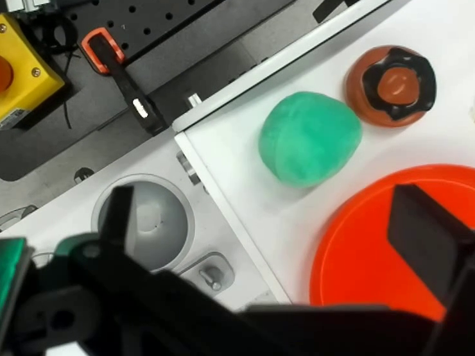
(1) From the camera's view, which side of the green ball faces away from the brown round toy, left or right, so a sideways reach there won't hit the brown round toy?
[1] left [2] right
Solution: [1] left
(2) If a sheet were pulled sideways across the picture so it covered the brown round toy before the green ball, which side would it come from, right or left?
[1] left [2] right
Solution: [2] right
